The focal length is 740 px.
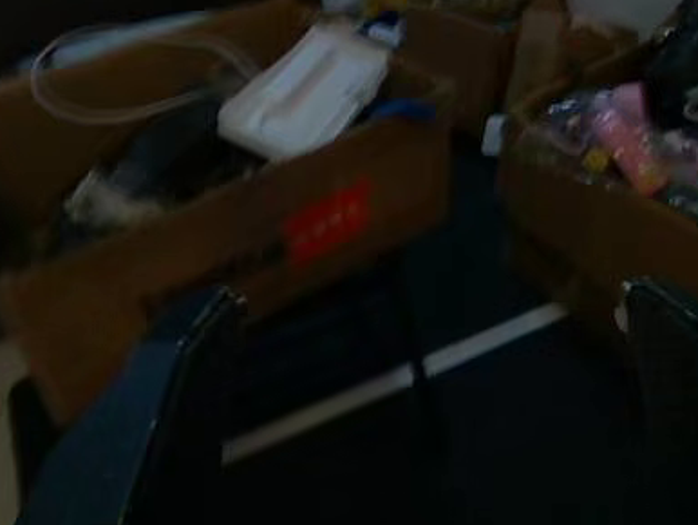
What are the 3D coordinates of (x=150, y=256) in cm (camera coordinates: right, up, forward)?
(-15.9, 0.6, 61.1)

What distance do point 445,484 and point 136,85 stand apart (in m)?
0.663

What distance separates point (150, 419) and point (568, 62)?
55.90 inches

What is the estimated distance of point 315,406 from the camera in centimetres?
118.0

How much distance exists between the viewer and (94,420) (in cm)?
8.0

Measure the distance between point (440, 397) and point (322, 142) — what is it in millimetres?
581

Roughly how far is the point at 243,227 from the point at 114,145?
0.307 m

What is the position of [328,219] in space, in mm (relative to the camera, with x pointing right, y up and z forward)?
(-19, 42, 718)

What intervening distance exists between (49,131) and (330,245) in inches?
13.72

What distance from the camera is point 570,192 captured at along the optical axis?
1.057 m

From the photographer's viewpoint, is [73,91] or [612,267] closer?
[73,91]

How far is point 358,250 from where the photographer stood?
0.775m

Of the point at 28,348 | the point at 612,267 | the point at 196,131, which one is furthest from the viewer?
the point at 612,267

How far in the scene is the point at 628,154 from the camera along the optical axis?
96.0cm

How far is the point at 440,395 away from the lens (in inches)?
46.30

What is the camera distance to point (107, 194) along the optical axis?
0.737m

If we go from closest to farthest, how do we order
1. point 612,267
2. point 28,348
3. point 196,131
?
point 28,348, point 196,131, point 612,267

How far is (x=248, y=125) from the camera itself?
28.21 inches

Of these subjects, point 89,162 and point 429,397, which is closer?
point 89,162

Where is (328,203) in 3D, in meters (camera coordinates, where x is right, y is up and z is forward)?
(-0.019, 0.056, 0.703)

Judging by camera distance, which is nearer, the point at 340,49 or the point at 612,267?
the point at 340,49

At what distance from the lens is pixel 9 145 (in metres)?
0.814

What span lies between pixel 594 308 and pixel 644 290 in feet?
3.745
